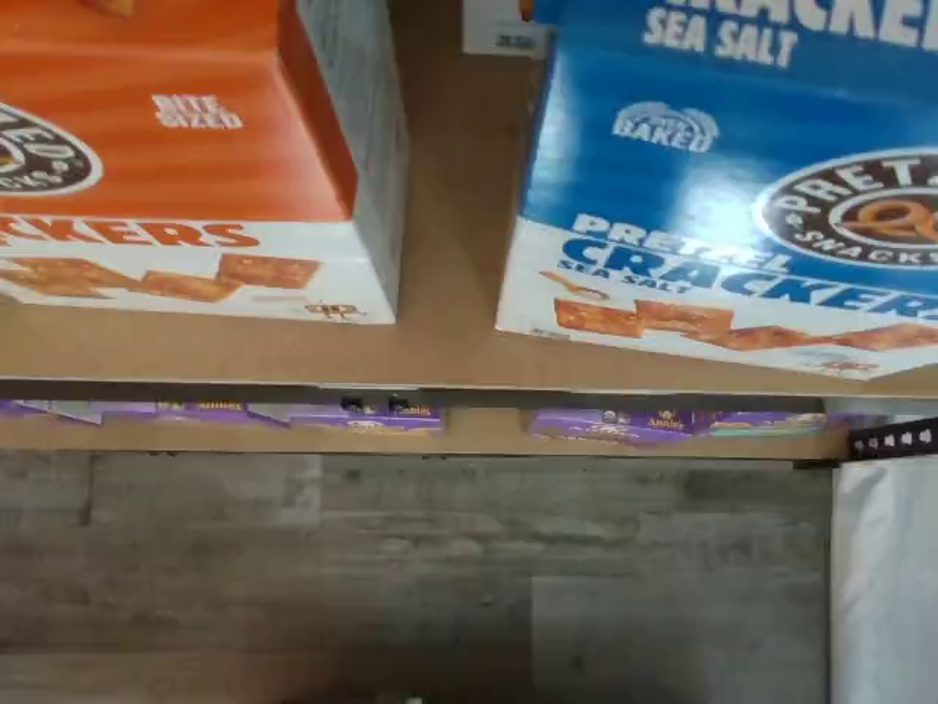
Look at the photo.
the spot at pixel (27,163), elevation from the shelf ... 0.165 m
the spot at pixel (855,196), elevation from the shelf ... 0.178 m
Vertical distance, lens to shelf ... 0.329 m
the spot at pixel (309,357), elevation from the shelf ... 0.000 m
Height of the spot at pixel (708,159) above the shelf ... 0.183 m
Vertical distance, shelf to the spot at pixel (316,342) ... 0.000 m
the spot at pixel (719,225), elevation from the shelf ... 0.154 m
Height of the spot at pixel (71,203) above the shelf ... 0.140 m
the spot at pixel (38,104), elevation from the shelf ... 0.191 m
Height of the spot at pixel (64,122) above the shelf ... 0.184 m
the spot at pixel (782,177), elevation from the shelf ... 0.181 m
